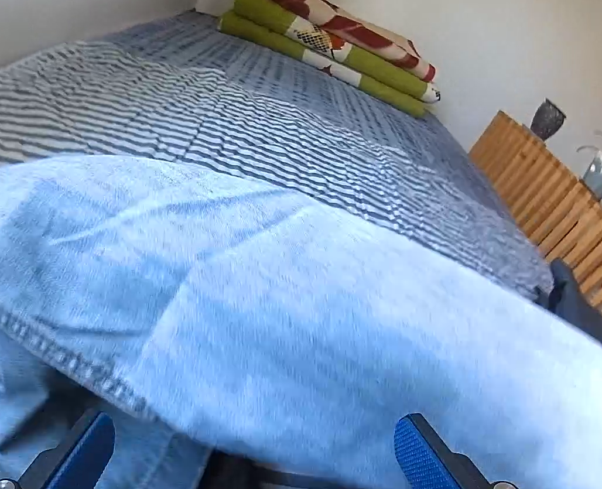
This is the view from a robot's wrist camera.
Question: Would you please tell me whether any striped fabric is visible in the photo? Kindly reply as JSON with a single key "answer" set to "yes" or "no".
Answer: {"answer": "yes"}

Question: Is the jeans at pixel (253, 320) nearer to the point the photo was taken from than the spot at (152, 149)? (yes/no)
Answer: Yes

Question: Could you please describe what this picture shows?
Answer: A light blue denim garment is in front of the gripper, with a striped bed cover, a stack of folded colourful fabric and a slatted wooden piece of furniture behind it.

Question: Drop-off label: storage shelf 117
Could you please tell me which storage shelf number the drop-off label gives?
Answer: The drop-off label gives storage shelf 117.

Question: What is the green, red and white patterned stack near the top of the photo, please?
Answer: Folded fabric or bedding

